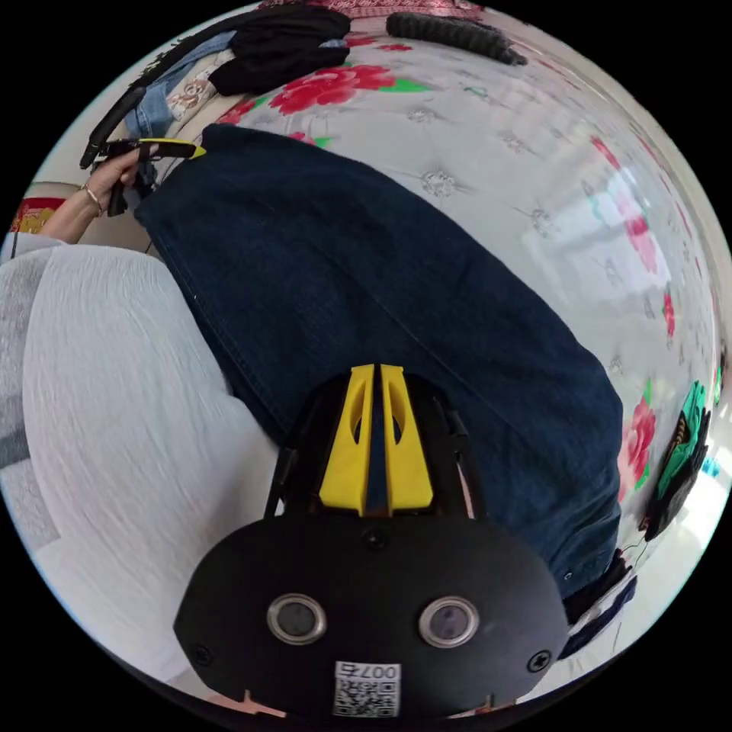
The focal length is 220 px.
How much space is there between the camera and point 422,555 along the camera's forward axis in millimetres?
41

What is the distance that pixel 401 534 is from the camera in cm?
4.5
